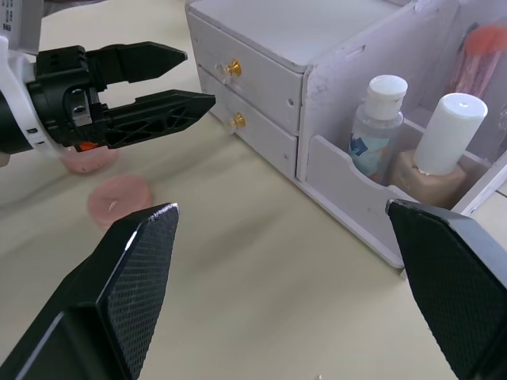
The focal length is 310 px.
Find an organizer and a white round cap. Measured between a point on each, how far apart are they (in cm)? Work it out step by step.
Organizer: pixel (289, 66), depth: about 20.6 cm
White round cap: pixel (386, 89), depth: about 19.3 cm
Offset in the image plane: about 6.2 cm
Depth offset = 20.6 - 19.3 = 1.3 cm
Distance = sqrt(offset in the image plane^2 + depth offset^2) = sqrt(6.2^2 + 1.3^2) = 6.3 cm
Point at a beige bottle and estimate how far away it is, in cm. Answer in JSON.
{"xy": [426, 172], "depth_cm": 19.3}
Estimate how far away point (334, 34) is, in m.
0.221
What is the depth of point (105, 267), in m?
0.061
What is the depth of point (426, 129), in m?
0.183
